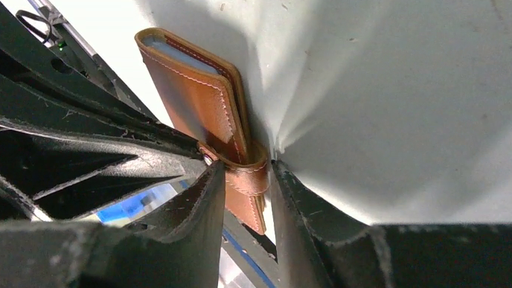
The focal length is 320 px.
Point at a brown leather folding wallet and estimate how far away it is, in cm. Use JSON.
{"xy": [196, 79], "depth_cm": 13.2}
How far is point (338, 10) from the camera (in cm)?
7.7
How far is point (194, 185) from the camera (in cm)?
10.8
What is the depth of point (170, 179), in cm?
16.8
